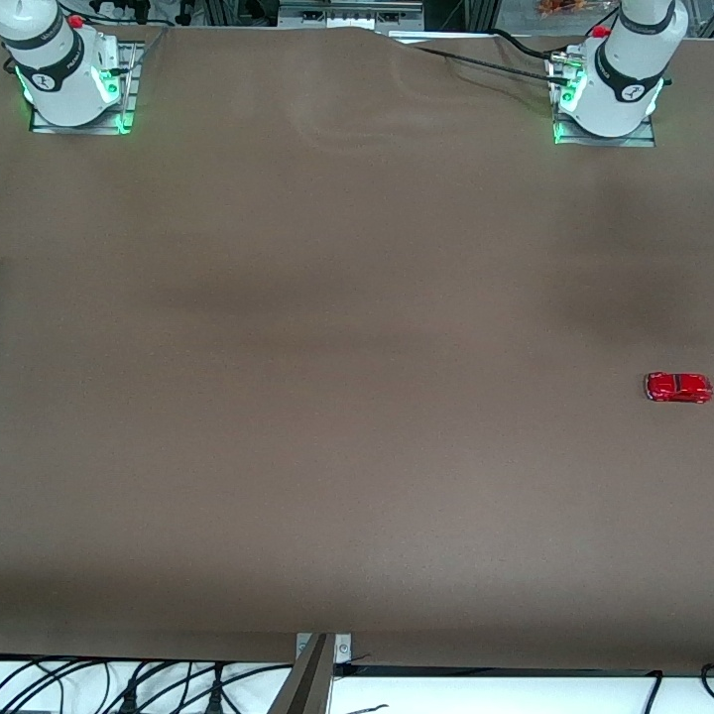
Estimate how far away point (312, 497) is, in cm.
103.0
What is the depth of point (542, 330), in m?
1.120
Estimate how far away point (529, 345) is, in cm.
110.8
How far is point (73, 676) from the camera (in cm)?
95.2
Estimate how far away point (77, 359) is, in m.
1.106
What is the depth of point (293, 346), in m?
1.112
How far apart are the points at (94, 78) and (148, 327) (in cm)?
49.4
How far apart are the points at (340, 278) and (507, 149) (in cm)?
41.9
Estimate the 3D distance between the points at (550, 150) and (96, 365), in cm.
92.3
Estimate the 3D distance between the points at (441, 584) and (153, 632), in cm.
43.9
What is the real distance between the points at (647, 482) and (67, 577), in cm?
92.0
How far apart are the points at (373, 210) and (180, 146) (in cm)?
39.2
